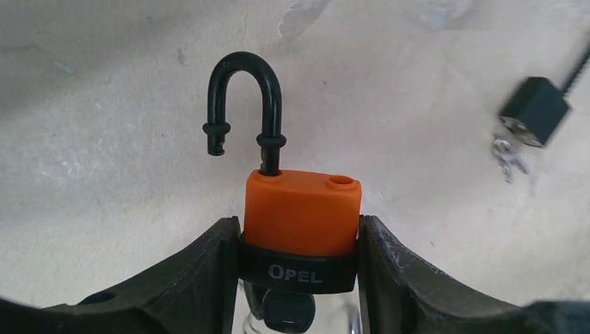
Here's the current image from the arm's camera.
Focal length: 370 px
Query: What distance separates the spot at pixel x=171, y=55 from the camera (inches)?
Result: Approximately 7.4 inches
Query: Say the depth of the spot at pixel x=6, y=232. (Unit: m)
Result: Approximately 0.194 metres
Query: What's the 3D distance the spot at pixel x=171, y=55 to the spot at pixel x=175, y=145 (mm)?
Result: Approximately 45 millimetres
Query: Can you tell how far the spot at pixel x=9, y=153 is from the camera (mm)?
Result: Approximately 187 millimetres
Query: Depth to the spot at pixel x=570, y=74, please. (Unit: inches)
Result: Approximately 9.0 inches
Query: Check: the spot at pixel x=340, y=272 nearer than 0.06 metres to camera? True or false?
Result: False
